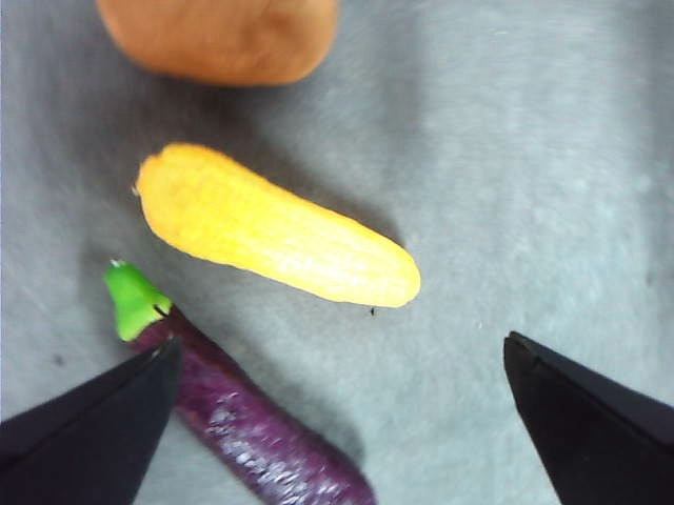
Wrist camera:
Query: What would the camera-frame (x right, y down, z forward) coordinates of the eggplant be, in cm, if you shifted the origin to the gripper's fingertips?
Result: (-4.3, 4.5, 7.1)
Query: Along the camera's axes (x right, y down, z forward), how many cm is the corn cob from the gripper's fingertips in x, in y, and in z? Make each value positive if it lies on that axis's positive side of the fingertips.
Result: (-2.9, -3.4, 6.7)
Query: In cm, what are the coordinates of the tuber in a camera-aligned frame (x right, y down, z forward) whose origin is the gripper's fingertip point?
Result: (-4.5, -10.7, 4.5)
